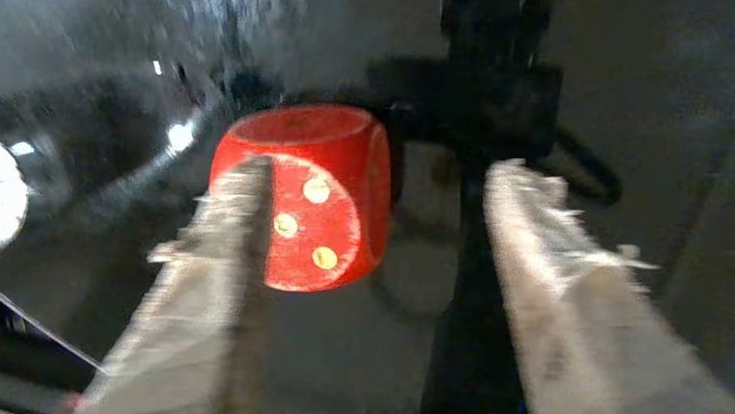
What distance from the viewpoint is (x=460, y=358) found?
0.227m

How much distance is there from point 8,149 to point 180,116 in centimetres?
8.0

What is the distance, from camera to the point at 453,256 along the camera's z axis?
21.3cm

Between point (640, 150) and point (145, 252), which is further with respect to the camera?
point (145, 252)

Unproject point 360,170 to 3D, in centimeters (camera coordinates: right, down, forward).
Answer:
(-0.3, -1.1, 16.4)

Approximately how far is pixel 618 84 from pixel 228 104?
142 mm

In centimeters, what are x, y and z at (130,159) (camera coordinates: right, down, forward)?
(-10.4, -2.1, 22.5)

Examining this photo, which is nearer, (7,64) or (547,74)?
(547,74)

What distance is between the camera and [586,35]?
0.180 m

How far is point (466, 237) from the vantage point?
0.687 feet

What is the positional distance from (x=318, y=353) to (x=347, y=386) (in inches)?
0.79

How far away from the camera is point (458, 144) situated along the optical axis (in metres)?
0.199

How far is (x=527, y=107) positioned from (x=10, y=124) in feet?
0.710

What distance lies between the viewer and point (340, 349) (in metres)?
0.236

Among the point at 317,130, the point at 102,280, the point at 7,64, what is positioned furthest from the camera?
the point at 102,280

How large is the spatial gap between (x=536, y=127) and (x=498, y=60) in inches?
1.08

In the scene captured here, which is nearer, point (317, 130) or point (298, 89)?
point (317, 130)

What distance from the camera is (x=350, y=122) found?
174mm

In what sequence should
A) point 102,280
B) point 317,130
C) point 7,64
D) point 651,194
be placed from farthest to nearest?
point 102,280 → point 7,64 → point 651,194 → point 317,130

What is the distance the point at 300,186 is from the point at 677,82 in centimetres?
12.8

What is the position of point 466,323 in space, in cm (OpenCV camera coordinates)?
(4.0, 4.8, 22.1)

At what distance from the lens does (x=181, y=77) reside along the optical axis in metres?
0.209

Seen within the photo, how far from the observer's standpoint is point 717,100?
17.9 centimetres
